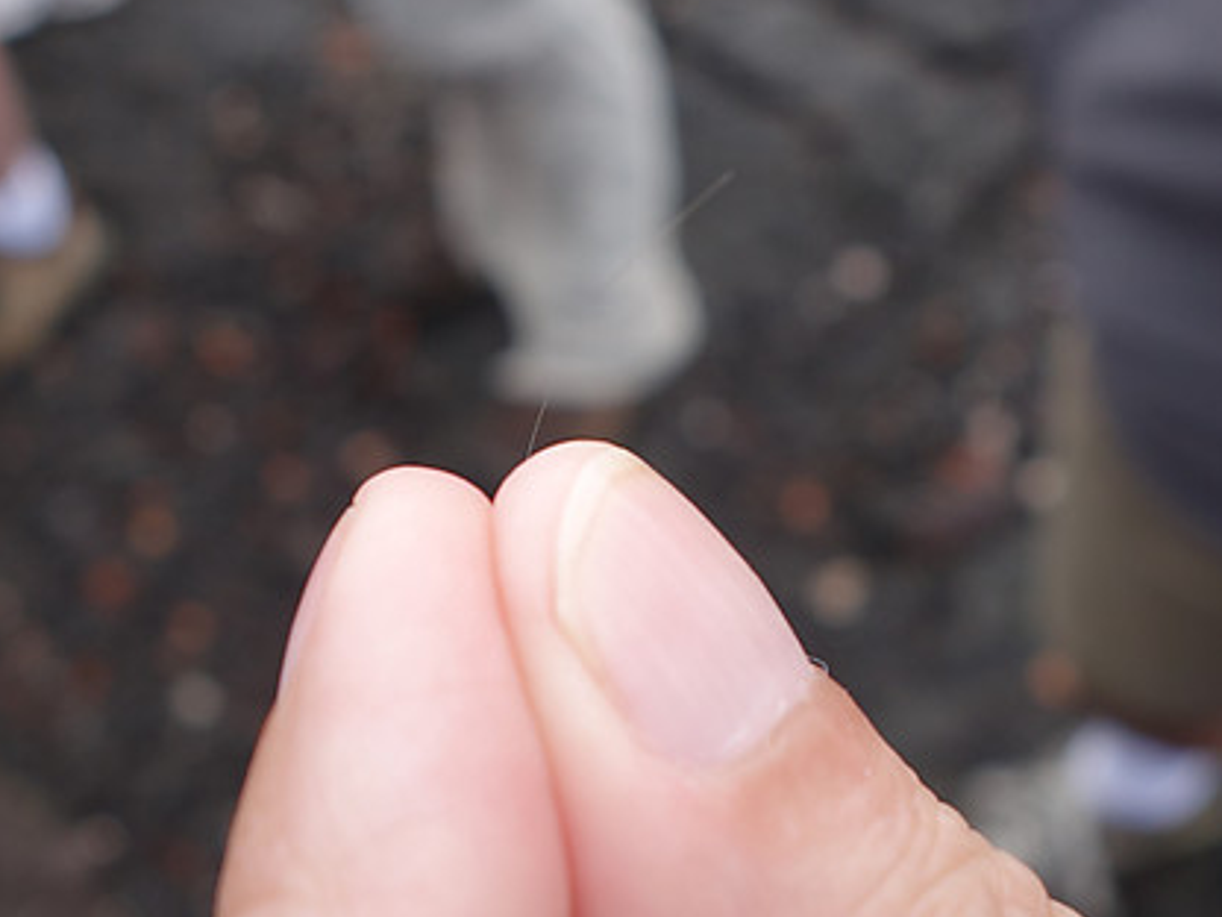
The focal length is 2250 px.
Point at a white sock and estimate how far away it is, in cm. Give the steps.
Location: (1138, 777)
Endpoints: (1061, 756), (1214, 797)
Size in pixels = sqrt((1214 - 1061)**2 + (797 - 756)**2) = 158 px
Physical size ~ 13.1 cm
Distance = focal length * physical size / size in pixels = 2250 * 13.1 / 158 = 186.6 cm
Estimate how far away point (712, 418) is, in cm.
222.6
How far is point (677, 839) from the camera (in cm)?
84.6
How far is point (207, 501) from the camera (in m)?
2.20
